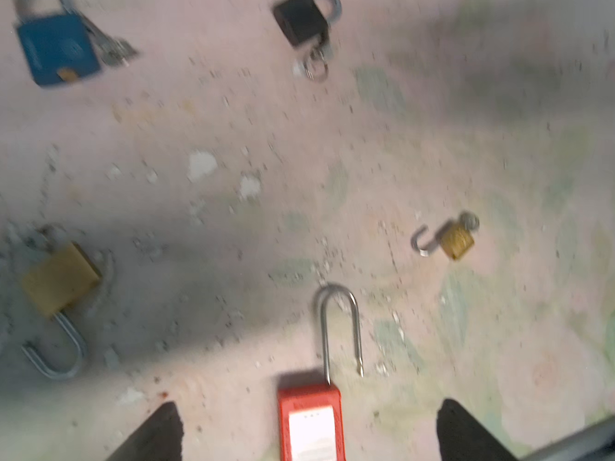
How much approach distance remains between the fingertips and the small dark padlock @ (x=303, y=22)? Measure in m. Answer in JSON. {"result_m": 0.205}
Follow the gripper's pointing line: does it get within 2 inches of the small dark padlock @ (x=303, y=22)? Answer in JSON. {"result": false}
